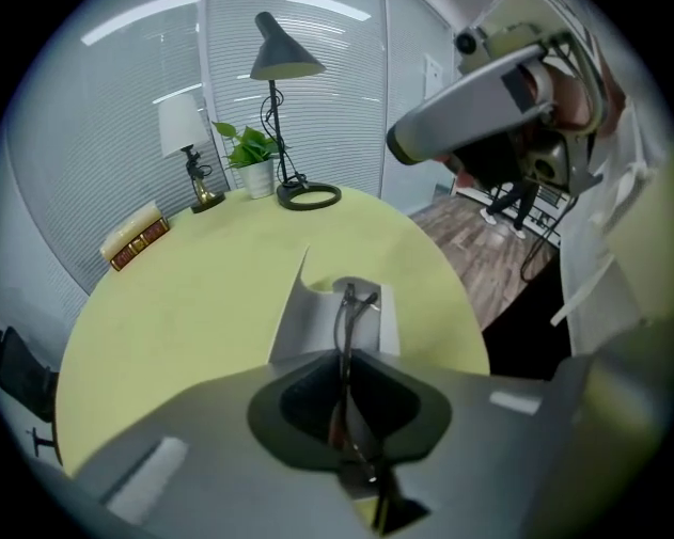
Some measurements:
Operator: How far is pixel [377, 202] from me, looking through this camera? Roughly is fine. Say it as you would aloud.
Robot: Thirty-five centimetres
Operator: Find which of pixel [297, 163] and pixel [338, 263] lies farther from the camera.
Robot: Pixel [297, 163]
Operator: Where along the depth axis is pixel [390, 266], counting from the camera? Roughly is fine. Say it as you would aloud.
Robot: Twenty centimetres
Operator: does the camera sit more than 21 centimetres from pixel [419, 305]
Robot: No
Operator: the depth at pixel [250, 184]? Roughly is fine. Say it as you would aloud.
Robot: Thirty-nine centimetres
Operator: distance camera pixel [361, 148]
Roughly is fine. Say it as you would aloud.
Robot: Ninety-three centimetres
